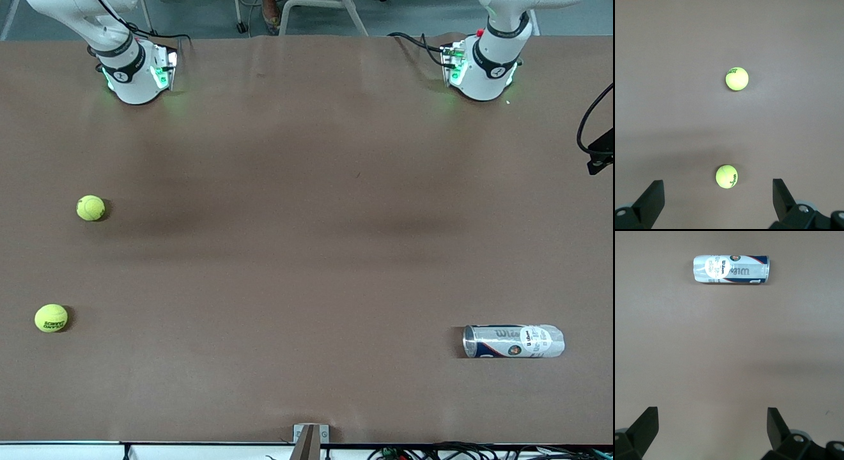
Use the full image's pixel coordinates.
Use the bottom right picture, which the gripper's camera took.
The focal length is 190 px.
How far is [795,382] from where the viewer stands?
62.7cm

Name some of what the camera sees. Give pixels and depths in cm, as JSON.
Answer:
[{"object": "can", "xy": [730, 269], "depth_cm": 51.1}]

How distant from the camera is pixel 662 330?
0.61m

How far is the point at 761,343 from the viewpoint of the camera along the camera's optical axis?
0.61m

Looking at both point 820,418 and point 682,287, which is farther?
point 820,418

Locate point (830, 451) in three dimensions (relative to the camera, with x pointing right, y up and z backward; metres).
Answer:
(0.051, -0.054, -0.094)

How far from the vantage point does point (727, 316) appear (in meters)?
0.60

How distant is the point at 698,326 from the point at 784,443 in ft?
1.75

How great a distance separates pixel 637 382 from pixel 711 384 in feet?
0.86

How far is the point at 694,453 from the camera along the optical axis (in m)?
0.67

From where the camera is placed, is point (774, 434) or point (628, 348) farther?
point (628, 348)

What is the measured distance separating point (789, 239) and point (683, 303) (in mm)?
383

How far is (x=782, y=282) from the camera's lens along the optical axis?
1.911 ft

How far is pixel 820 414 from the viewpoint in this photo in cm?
64.2

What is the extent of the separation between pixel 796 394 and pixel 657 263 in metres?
0.63

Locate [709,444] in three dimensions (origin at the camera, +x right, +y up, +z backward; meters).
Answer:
(-0.072, -0.361, -0.665)

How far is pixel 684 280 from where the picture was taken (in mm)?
585

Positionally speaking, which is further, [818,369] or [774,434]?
[818,369]
